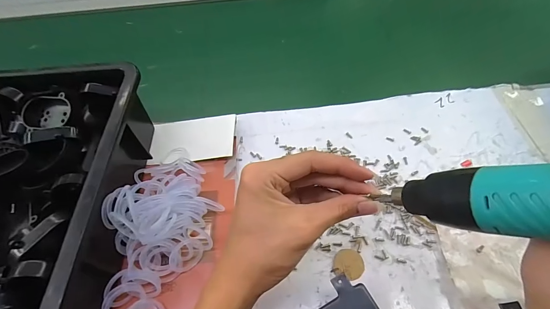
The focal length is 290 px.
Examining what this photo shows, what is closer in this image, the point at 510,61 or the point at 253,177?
the point at 253,177

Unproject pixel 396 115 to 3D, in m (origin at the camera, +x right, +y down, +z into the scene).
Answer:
(0.158, -0.051, 0.383)

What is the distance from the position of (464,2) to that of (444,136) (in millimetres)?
1090

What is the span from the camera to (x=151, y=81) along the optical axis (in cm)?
61.6

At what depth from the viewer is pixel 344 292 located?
223 millimetres

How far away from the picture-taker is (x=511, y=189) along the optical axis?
123mm

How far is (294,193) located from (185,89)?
1.614 ft

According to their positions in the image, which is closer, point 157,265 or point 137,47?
point 157,265

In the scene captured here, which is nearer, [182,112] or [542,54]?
[182,112]

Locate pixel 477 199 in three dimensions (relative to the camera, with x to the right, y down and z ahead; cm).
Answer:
(9.2, 2.0, 13.4)

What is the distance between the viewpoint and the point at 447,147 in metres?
0.354

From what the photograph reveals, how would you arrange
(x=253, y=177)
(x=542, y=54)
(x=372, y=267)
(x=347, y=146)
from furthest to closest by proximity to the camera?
(x=542, y=54)
(x=347, y=146)
(x=372, y=267)
(x=253, y=177)

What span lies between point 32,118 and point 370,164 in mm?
365

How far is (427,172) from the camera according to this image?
0.334 meters

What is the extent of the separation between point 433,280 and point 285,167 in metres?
0.189

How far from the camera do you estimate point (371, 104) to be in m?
0.397

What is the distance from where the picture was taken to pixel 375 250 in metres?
0.291

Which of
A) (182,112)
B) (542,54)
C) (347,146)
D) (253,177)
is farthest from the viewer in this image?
(542,54)

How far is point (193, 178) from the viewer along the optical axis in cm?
31.5

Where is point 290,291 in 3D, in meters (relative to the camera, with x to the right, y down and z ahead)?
(0.014, 0.127, 0.273)

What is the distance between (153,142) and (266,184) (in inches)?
8.66

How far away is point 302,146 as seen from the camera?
0.361 metres

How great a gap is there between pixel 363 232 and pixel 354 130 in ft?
0.429
